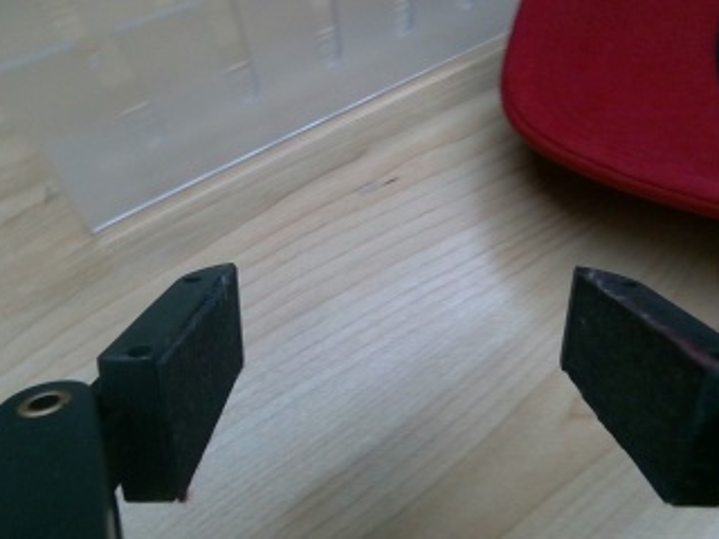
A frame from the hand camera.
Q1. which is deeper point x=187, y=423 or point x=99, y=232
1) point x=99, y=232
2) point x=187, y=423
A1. 1)

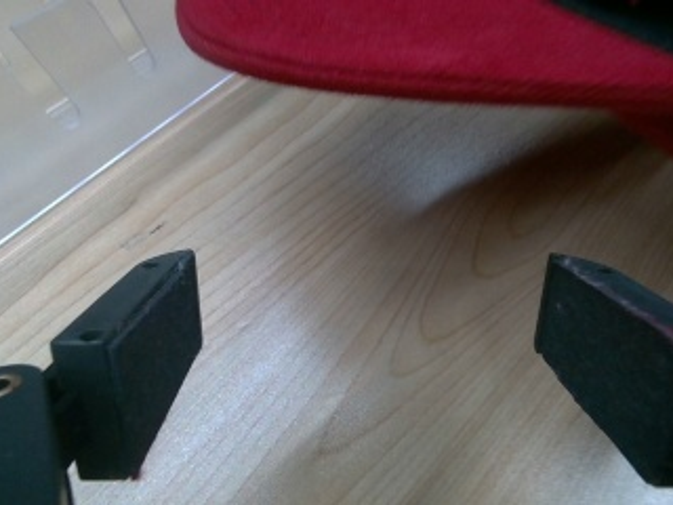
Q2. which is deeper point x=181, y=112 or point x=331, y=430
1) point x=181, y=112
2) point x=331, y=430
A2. 1)

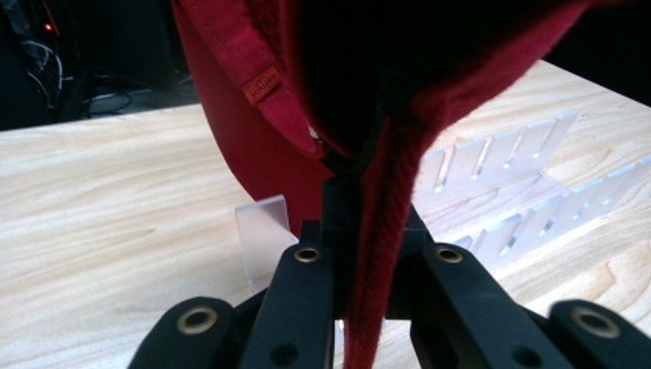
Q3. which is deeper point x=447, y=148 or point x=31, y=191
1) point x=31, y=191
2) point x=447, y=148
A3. 2)

